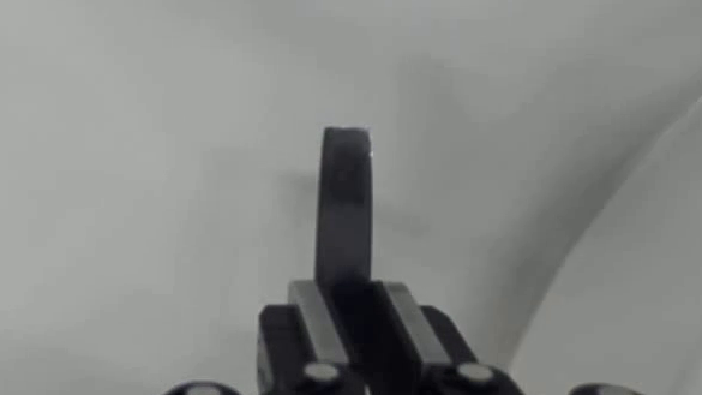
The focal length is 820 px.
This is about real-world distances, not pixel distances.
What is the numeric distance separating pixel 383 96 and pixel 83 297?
8.4cm

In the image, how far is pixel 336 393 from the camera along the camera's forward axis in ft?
0.399

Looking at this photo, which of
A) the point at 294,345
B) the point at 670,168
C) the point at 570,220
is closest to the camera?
the point at 294,345

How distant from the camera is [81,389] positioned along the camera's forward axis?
0.631ft

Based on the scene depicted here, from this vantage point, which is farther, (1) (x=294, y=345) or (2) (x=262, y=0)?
(2) (x=262, y=0)

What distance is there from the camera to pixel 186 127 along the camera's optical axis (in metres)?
0.185

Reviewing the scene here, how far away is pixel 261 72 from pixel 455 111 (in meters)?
0.044

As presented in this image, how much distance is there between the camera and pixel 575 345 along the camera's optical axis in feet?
0.607

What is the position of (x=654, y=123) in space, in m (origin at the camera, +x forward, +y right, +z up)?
(0.197, 0.064, 0.016)

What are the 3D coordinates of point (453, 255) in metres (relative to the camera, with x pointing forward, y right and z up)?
(0.197, 0.023, -0.013)

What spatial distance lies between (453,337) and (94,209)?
0.088m

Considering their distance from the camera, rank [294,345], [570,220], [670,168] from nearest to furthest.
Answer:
[294,345], [670,168], [570,220]

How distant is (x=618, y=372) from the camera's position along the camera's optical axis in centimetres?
19.1

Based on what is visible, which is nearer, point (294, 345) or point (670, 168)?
point (294, 345)

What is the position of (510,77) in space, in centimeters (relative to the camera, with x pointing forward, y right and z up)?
(19.2, 3.4, 2.6)

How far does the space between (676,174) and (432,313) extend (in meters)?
0.057

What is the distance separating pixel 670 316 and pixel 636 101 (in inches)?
1.85

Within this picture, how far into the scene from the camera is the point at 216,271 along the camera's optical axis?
191 mm

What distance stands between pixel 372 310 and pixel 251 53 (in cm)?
6.4

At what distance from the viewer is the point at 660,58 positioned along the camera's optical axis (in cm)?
19.5

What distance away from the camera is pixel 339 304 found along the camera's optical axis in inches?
6.60

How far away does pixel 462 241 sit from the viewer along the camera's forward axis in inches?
7.74
